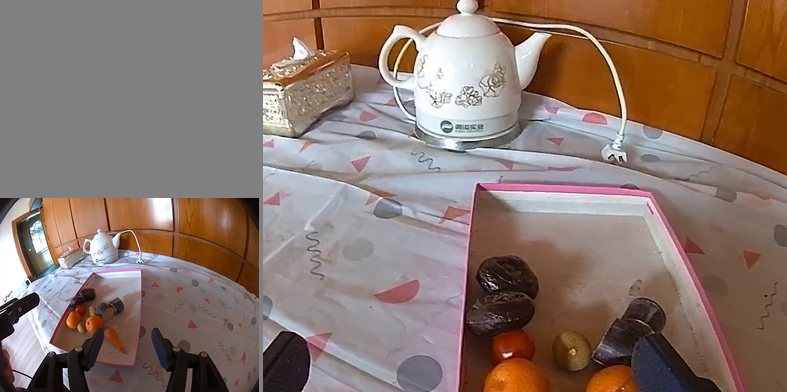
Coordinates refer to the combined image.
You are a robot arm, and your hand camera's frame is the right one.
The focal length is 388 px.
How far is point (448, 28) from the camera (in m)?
0.454
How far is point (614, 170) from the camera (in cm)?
41.4
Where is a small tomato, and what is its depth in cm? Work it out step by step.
Position in the image: (512, 344)
Opposite edges: (490, 348), (533, 344)
Span in pixels = √((533 - 490)² + (348 - 344)²) = 43 px
Actual span ≈ 2.8 cm
Distance = focal length · actual span / span in pixels = 388 · 2.8 / 43 = 25.3 cm
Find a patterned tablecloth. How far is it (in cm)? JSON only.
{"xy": [284, 235], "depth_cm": 36.3}
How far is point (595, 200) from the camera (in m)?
0.382
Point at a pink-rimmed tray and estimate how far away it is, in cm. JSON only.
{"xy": [599, 254], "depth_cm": 34.0}
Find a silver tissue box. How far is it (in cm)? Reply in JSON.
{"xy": [296, 92], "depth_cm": 52.4}
